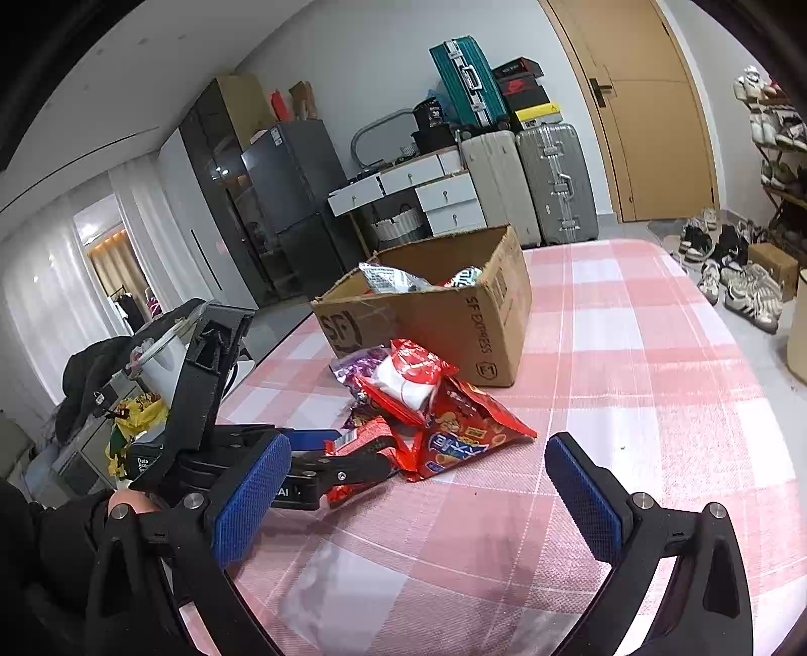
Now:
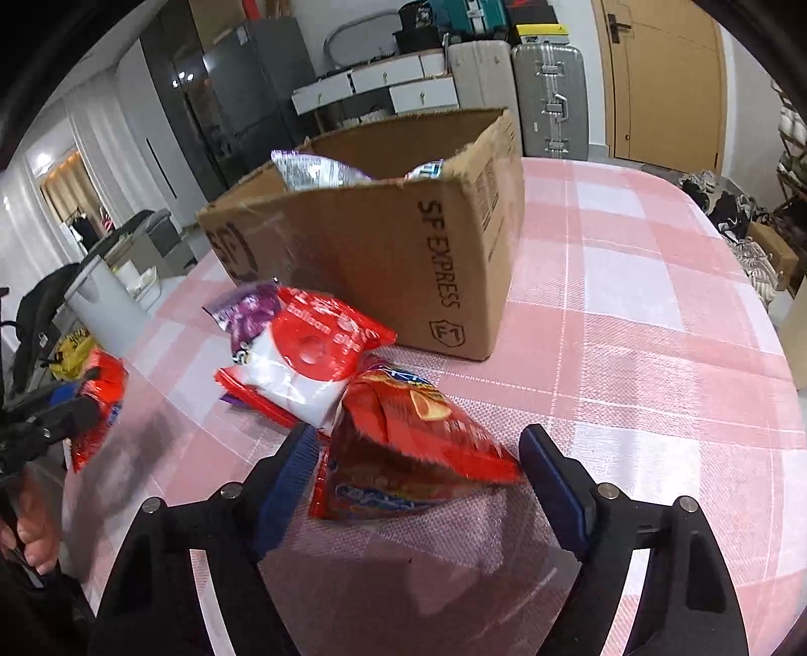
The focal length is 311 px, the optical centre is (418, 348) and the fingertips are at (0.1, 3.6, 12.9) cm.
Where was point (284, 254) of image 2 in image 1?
[386, 331]
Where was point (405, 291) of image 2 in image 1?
[460, 347]
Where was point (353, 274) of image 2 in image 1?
[430, 340]
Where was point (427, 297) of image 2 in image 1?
[473, 349]
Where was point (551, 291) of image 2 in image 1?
[551, 341]
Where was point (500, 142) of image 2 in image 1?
[506, 253]
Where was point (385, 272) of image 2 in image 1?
[449, 336]
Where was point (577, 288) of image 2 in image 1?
[568, 337]
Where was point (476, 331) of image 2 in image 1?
[503, 367]
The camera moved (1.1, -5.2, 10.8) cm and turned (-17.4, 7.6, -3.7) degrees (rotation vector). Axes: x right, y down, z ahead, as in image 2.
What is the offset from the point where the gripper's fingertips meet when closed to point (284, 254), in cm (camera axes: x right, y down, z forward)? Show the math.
Match in image 1: (386, 331)
Lens distortion: too large to triangulate
Depth by eye ≈ 15.5 cm
Right of the camera ≈ -7.4 cm
Down from the camera ≈ -5.2 cm
Offset = (right, down, depth) - fingertips = (-7.4, -5.2, 15.5) - (0.1, 3.6, 12.9) = (-7.5, -8.8, 2.6) cm
Would closing now pinch that exact spot? no
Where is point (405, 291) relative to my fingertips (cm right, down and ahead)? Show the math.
Match in image 1: (460, 347)
Lens distortion: small
With the camera's turn undone = (460, 347) rotated by (17.4, -7.6, 3.7) degrees = (422, 251)
Shift in y = 251 - 291 = -40 px
Pixels from centre = 251 - 348 = -97 px
Depth = (focal length × move down - pixels from centre × move ahead) / shift = (311 × (-5.2) - (-97) × 10.8) / (-40) = (-1617.2 - (-1047.6)) / (-40) = -569.6 / (-40) = 14.2 cm
Right of the camera = (x - centre x) × depth / focal length = (405 - 418) × 14.2 / 311 = -0.6 cm
Down from the camera = (y - centre y) × depth / focal length = (291 - 348) × 14.2 / 311 = -2.6 cm
Offset = (right, down, depth) - fingertips = (-0.6, -2.6, 14.2) - (0.1, 3.6, 12.9) = (-0.7, -6.2, 1.3) cm
Would closing now pinch that exact spot? no
